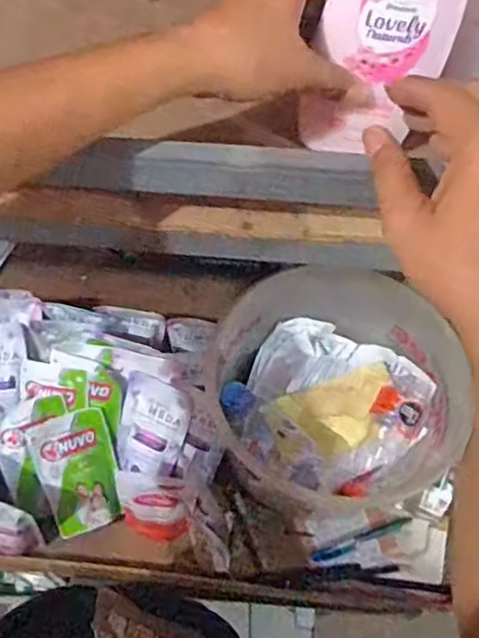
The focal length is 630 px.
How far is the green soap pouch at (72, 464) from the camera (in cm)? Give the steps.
Opposite edges: (59, 416), (99, 529)
Actual span ~ 14.4 cm
Span in the image = sqrt((99 - 59)**2 + (529 - 416)**2) = 120 px
Distance from the camera = focal length * actual span / span in the image = 630 * 14.4 / 120 = 75.6 cm
